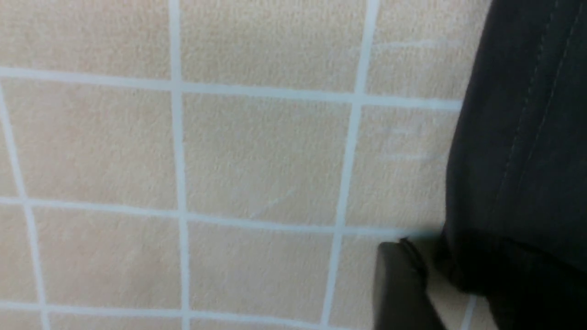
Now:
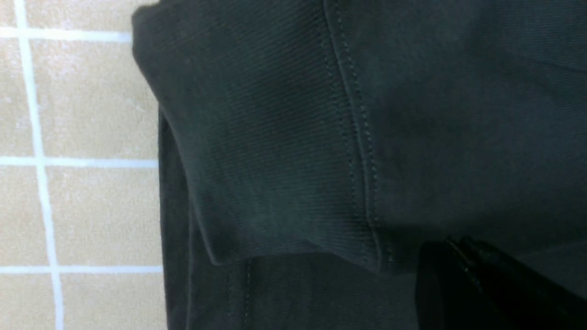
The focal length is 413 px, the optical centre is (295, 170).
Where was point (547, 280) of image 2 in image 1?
on the gripper
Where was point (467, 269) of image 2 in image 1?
on the gripper
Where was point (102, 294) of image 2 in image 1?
out of view
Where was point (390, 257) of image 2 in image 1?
moved
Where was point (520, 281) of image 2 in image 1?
on the gripper
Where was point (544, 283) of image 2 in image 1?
on the gripper
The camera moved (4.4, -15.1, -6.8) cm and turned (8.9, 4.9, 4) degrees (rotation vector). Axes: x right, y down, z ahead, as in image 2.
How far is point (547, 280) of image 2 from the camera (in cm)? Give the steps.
Match in image 1: it moves with the camera, so can't triangulate
Depth by eye ≈ 9.2 cm
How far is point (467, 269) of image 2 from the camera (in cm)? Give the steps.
Match in image 1: it moves with the camera, so can't triangulate
Depth by eye ≈ 9.7 cm
